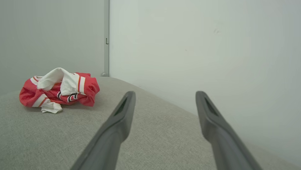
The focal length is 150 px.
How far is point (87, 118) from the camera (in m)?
0.348
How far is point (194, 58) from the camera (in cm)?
62.2
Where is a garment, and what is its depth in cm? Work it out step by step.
Location: (60, 90)
Edges: (18, 97), (97, 83)
Apparent size = √((97 − 18)² + (97 − 83)²) = 80 px
Real size ≈ 19.7 cm
Depth = focal length × real size / apparent size = 150 × 19.7 / 80 = 36.9 cm
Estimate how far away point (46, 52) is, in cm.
73.9
